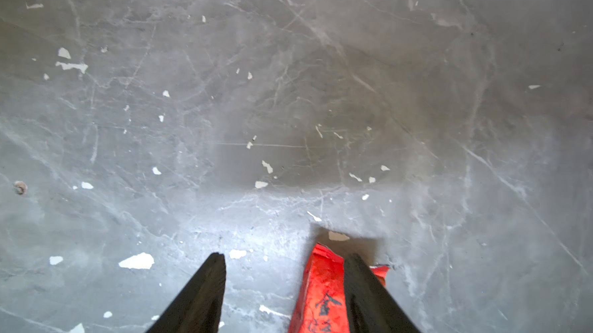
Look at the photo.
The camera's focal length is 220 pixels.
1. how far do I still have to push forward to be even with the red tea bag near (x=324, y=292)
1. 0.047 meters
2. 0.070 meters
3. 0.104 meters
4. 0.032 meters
4
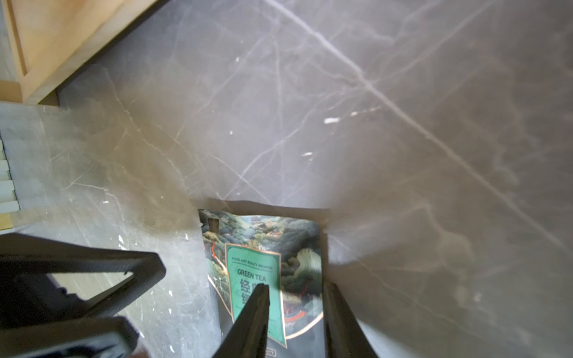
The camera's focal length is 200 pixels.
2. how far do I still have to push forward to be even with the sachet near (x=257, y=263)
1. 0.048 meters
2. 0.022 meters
2
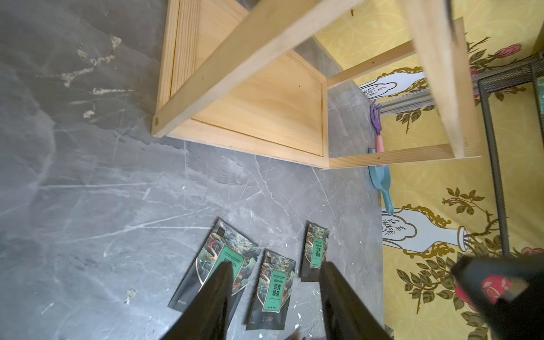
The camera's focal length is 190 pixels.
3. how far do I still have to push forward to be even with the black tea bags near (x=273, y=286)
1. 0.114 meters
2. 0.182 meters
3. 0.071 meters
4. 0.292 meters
1
